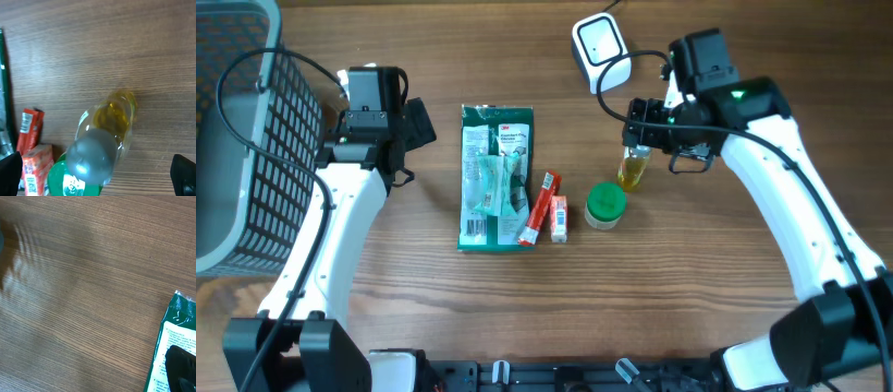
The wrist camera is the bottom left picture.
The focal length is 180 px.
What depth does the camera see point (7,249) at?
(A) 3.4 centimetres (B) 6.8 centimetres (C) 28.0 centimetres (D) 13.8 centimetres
C
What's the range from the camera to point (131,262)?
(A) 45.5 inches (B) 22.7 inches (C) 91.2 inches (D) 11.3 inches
D
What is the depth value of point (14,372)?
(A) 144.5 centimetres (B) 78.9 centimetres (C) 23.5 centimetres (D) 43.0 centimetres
C
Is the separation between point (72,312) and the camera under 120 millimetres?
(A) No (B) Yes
A
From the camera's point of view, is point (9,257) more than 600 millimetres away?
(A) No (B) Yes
A
